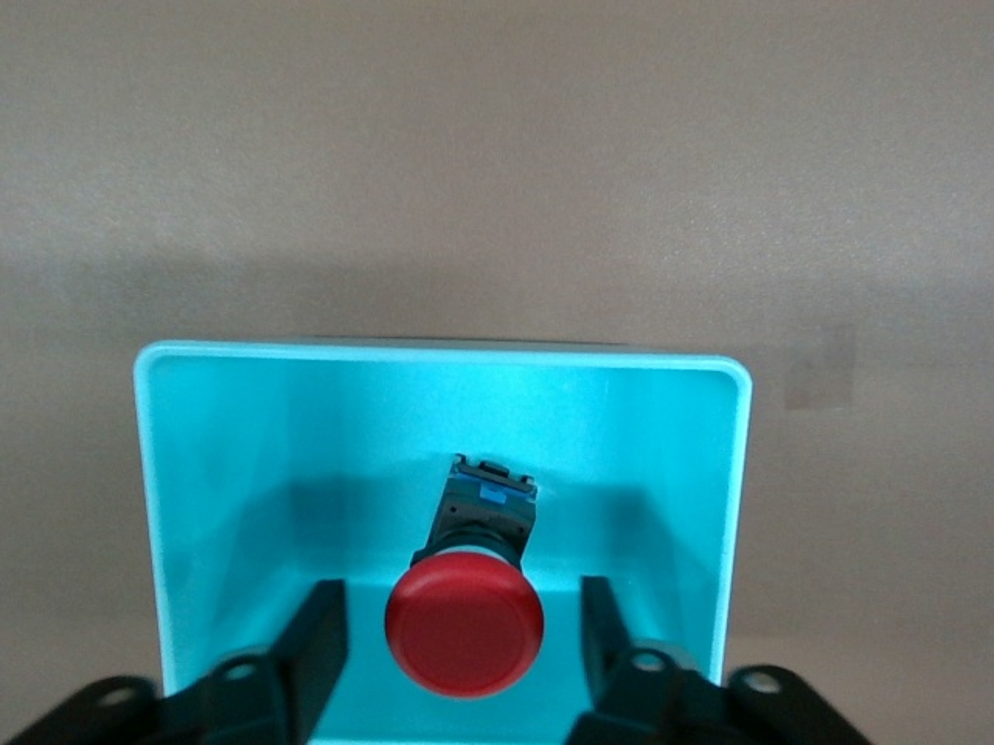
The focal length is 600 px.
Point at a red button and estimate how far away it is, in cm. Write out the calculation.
Pixel: (463, 613)
Opposite edges: (387, 605), (539, 643)
Size in the image = sqrt((539 - 387)^2 + (643 - 605)^2) = 157 px
Real size: about 3.7 cm
Distance from the camera = focal length * real size / size in the image = 600 * 3.7 / 157 = 14.1 cm
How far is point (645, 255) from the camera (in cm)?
20.1
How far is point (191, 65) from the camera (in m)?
0.191
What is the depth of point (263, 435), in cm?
19.0
